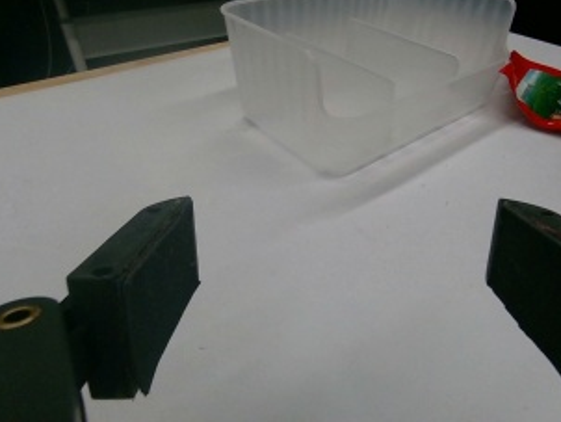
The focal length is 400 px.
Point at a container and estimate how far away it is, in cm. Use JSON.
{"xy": [372, 54], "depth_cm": 38.2}
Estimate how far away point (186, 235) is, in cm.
9.0
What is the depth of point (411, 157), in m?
0.323
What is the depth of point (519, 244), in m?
0.087
